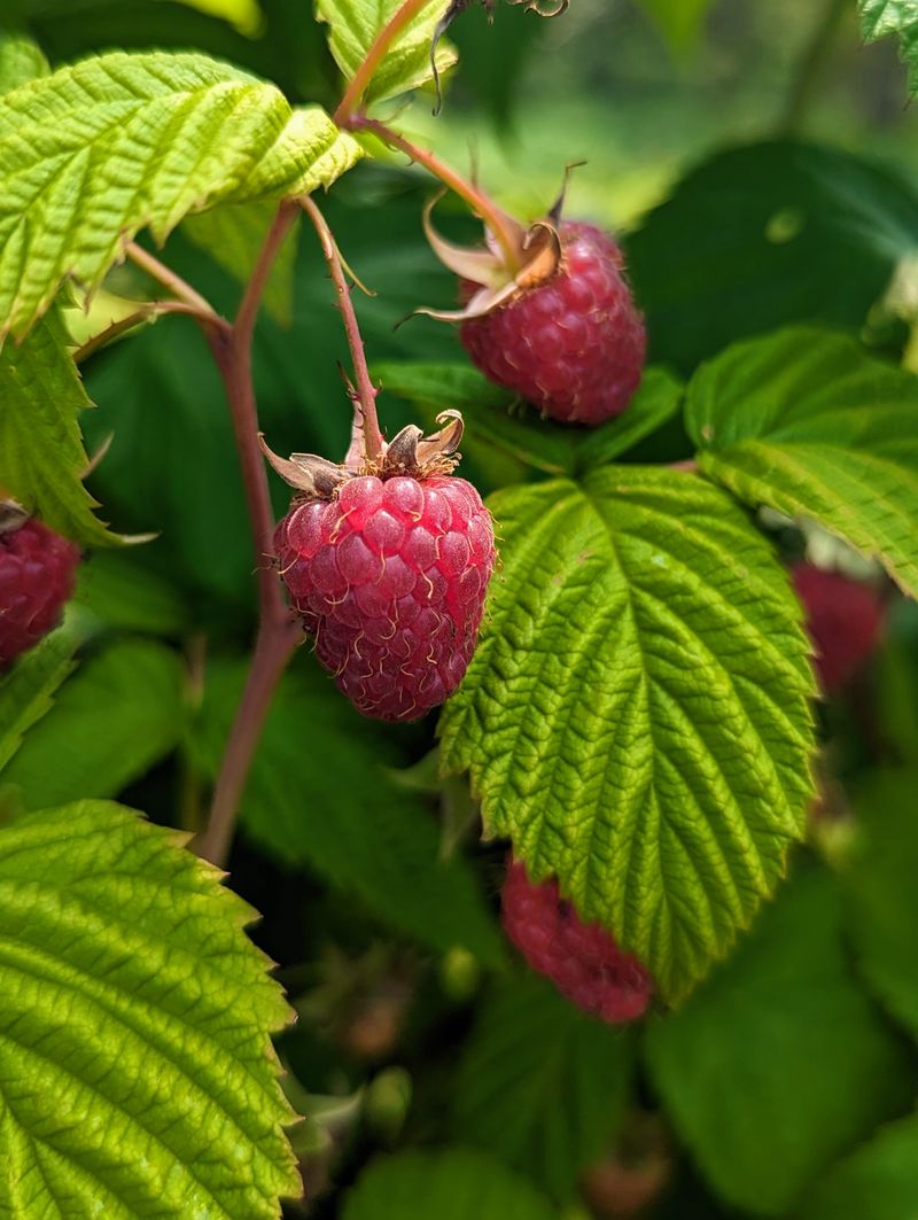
**Question:** is the dark green leaf at pixel column 347, row 810 more distant from the lens than the raspberry bush branch at pixel column 259, row 518
**Answer:** Yep

**Question:** is the spot at pixel column 144, row 1017 more distant from the lens than the spot at pixel column 70, row 713
**Answer:** Nope

**Question:** is the raspberry stem at pixel column 354, row 336 more distant from the lens than the spot at pixel column 734, row 455
**Answer:** Nope

**Question:** From where this photo was taken, how far away is the ripe red raspberry at pixel column 391, row 587? Tell me briefly.
**Answer:** The ripe red raspberry at pixel column 391, row 587 sits about 157 millimetres away.

